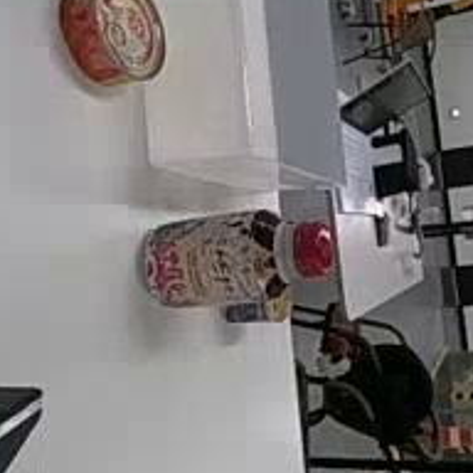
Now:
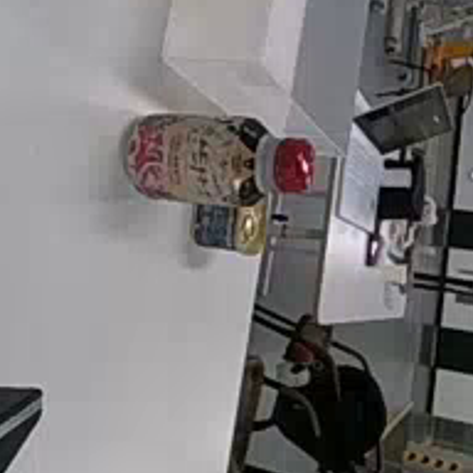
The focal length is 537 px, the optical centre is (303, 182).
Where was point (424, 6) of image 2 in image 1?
out of view
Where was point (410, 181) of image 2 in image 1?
[400, 154]
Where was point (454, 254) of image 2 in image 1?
[454, 194]
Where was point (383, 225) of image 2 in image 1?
[384, 202]
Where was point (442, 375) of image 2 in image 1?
[469, 312]
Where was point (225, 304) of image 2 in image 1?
[267, 362]
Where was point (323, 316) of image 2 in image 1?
[351, 311]
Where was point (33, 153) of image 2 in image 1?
[61, 321]
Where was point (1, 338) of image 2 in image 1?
out of view
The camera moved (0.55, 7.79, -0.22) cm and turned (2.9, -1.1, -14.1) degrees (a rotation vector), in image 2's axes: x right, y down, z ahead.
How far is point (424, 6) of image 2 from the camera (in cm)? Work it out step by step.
Same point in image 1: out of view, so can't triangulate
Depth by eye ≈ 525.8 cm
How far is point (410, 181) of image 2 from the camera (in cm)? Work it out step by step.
Same point in image 1: (400, 154)
Lens distortion: small
Without the rotation = (400, 154) rotated by (-2.9, 1.1, 14.1) degrees = (411, 207)
Shift in y = 207 − 181 = 26 px
Pixels from centre = 207 − 182 = 25 px
Depth = (focal length × move down − pixels from centre × move ahead) / shift = (537 × 7.79 − 25 × (-0.22)) / 26 = (4183.23 − (-5.5)) / 26 = 4188.73 / 26 = 161.1 cm
